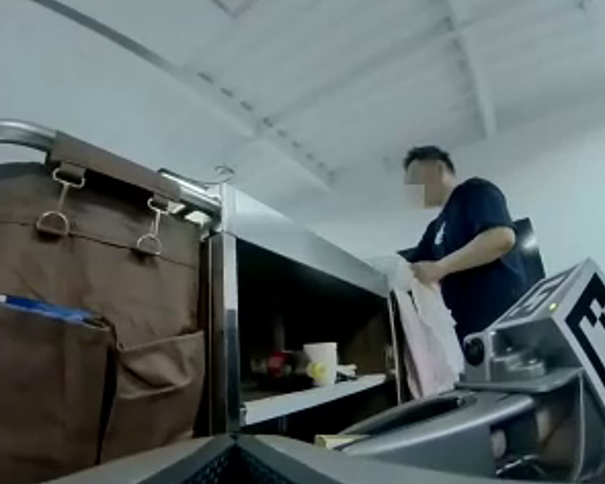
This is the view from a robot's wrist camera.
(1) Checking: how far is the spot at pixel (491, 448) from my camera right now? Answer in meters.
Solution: ~0.12 meters
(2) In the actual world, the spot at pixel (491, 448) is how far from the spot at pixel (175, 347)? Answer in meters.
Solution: ~0.26 meters
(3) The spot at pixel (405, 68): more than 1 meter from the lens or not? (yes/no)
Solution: yes
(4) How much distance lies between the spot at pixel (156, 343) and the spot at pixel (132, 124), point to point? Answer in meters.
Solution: ~2.90 meters
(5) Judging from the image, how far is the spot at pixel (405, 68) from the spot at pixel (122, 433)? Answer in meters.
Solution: ~3.10 meters
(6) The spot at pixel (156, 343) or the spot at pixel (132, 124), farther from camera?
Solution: the spot at pixel (132, 124)
